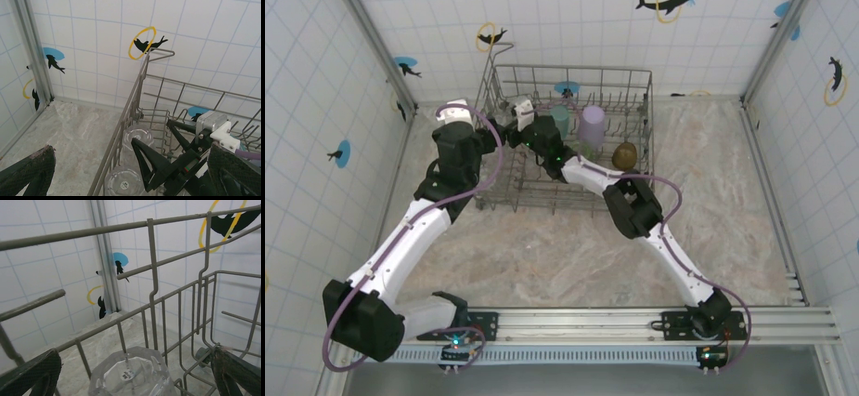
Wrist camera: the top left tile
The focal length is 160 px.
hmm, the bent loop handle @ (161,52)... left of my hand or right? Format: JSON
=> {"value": "right"}
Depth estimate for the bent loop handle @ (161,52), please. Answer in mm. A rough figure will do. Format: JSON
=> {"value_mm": 458}
